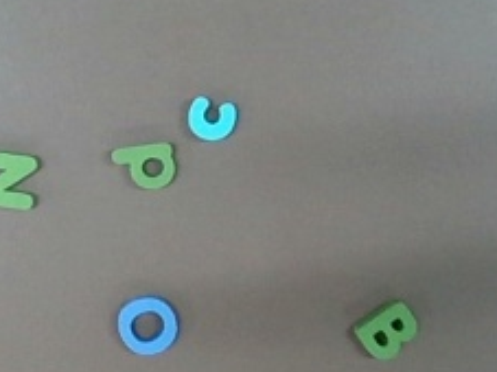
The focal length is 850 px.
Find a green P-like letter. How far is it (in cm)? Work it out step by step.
Position in the image: (390, 324)
Opposite edges: (364, 349), (411, 313)
Apparent size = √((411 - 364)² + (349 - 313)²) = 59 px
Physical size ≈ 3.3 cm
Depth = focal length · physical size / apparent size = 850 · 3.3 / 59 = 47.5 cm
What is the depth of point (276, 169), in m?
0.466
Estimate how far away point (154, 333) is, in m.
0.478
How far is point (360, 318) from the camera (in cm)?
47.9
